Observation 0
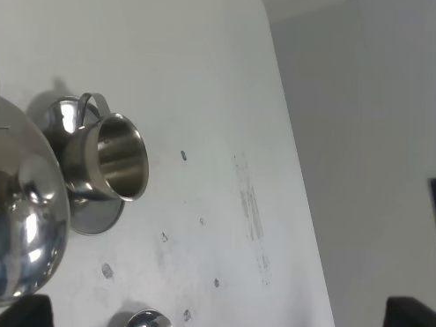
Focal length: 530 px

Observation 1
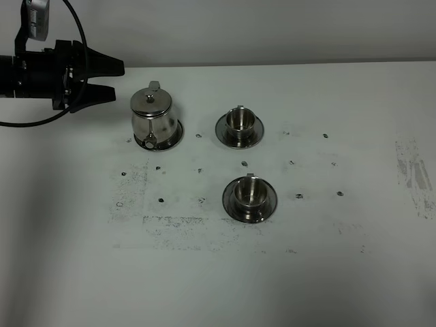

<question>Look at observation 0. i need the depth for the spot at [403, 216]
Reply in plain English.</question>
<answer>1.219 metres or so.</answer>
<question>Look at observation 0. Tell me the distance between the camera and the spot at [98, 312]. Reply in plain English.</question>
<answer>It's about 0.347 metres away.</answer>
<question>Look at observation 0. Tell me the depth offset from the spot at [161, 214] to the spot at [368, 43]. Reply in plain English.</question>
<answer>That's about 0.694 metres.</answer>
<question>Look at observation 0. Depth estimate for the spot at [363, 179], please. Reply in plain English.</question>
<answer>Around 1.221 metres.</answer>
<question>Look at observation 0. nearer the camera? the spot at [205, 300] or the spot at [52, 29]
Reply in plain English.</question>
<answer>It looks like the spot at [52, 29] is nearer.</answer>
